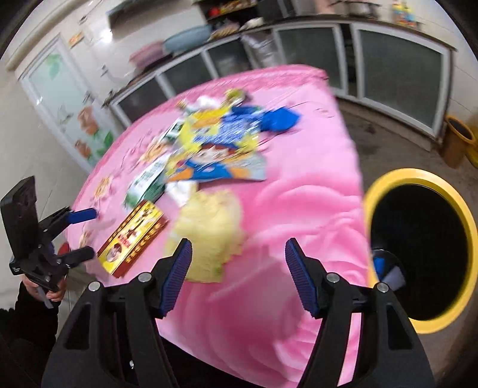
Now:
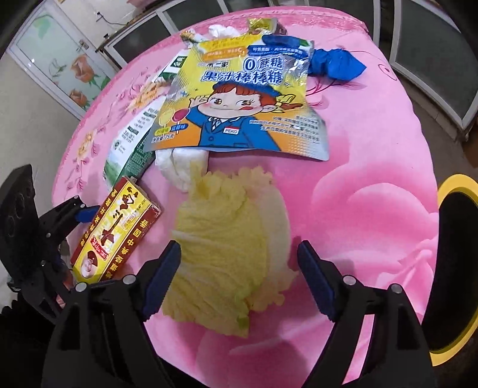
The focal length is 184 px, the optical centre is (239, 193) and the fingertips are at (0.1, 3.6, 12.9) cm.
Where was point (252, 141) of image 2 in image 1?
[221, 174]
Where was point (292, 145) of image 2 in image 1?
[243, 174]
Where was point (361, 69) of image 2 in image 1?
[294, 119]
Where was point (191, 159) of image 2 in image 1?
[188, 186]
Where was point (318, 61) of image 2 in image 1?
[265, 121]
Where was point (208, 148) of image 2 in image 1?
[197, 180]
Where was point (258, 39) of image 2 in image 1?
[229, 109]
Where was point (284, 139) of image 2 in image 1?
[239, 171]
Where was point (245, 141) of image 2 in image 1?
[217, 174]
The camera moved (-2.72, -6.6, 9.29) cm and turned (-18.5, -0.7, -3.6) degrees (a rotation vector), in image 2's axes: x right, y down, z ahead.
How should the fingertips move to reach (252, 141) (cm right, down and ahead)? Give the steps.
Match in image 1: (221, 174)
Lens distortion: small
With the camera's turn undone = (221, 174) rotated by (18.5, 0.7, 3.6) degrees = (225, 108)
Shift in y = 108 - 141 = -33 px
Pixels from centre = 108 - 193 = -85 px
Depth = (focal length * move down - pixels from centre * move ahead) / shift = (184 * (-6.6) - (-85) * 9.29) / (-33) = (-1214.4 - (-789.65)) / (-33) = -424.75 / (-33) = 12.9 cm
Right of the camera: about 1.0 cm
Down from the camera: about -3.8 cm
From the fingertips = (right, down, depth) - fingertips = (1.0, -3.8, 12.9) - (0.1, 3.6, 12.9) = (0.9, -7.4, 0.0) cm
Between the fingers? no
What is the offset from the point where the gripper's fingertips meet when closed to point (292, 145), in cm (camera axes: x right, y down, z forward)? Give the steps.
Match in image 1: (243, 174)
Lens distortion: small
With the camera's turn undone = (243, 174) rotated by (18.5, 0.7, 3.6) degrees = (249, 110)
Shift in x = 249 - 292 = -43 px
Pixels from centre = 249 - 239 = 10 px
Depth = (focal length * move right - pixels from centre * move ahead) / shift = (184 * (-2.72) - 10 * 9.29) / (-43) = (-500.48 - 92.9) / (-43) = -593.38 / (-43) = 13.8 cm
Right of the camera: about 4.2 cm
Down from the camera: about -3.8 cm
From the fingertips = (right, down, depth) - fingertips = (4.2, -3.8, 13.8) - (0.1, 3.6, 12.9) = (4.1, -7.4, 0.9) cm
Between the fingers? no
